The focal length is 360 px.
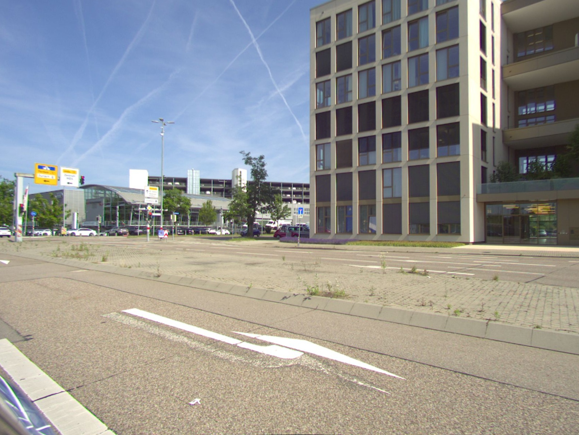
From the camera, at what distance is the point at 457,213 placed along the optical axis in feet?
105

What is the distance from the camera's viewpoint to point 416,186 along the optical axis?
113 feet

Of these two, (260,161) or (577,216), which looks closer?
(577,216)

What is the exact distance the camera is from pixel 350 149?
39.0 metres

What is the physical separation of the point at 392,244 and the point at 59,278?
26.3 m

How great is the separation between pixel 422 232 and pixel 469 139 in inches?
366

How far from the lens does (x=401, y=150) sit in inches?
1388

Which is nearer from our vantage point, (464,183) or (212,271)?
(212,271)

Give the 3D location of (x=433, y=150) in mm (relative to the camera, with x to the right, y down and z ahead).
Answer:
(13548, -6115, 33427)

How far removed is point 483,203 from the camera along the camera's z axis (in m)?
34.1

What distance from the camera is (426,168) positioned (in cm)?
3398

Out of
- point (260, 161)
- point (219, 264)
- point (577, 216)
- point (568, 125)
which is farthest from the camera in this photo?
point (260, 161)

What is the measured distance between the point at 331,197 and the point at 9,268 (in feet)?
99.9

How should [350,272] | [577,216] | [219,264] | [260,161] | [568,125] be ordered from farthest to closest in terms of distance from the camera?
[260,161], [568,125], [577,216], [219,264], [350,272]

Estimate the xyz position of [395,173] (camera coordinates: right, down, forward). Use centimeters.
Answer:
(1075, -428, 3611)

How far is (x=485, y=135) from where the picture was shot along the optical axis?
35.7m

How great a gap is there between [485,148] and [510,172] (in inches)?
176

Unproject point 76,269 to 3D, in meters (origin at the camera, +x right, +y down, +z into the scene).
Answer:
(-7.44, 1.76, 12.90)

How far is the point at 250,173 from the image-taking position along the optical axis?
5077 centimetres

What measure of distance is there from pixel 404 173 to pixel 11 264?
1213 inches

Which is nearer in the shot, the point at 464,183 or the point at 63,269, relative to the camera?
the point at 63,269

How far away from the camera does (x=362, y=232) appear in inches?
1503

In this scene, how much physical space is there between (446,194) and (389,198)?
564 centimetres
